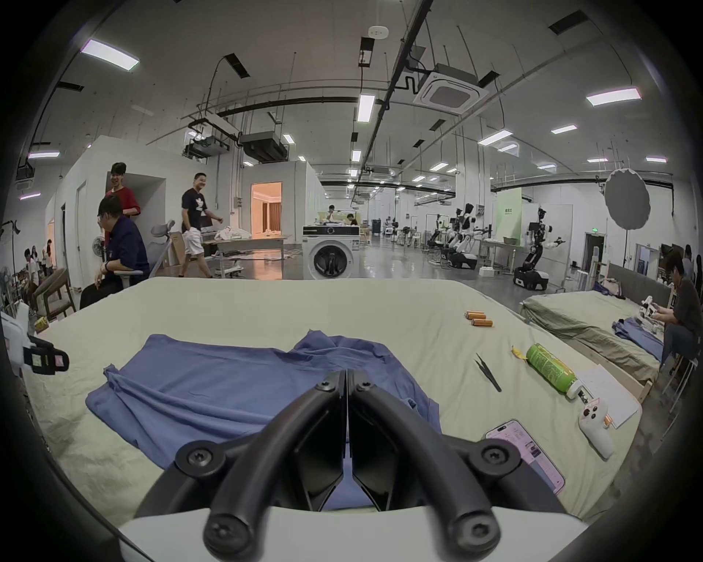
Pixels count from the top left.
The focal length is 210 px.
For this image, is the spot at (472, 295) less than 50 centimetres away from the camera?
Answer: No.
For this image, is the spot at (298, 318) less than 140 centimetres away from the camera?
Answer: Yes.
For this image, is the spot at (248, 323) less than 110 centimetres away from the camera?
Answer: Yes.
